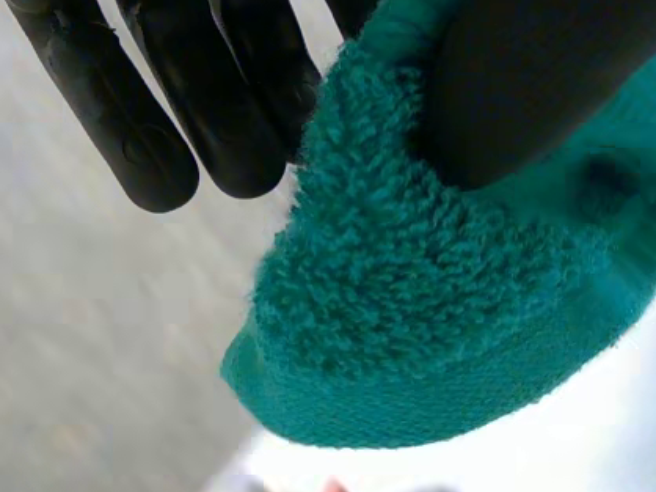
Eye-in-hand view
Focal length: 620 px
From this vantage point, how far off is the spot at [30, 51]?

56.2 cm

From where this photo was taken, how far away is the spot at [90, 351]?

59.4 cm

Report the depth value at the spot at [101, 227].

59.4 cm

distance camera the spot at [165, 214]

62.0 cm

